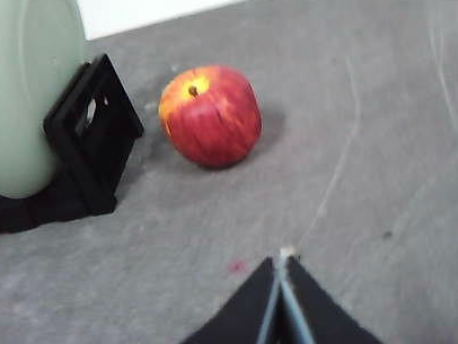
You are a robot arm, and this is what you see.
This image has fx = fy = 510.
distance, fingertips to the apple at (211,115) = 0.226 m.
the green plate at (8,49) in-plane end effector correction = Left by 0.161 m, up by 0.030 m.
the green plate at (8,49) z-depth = 0.302 m.
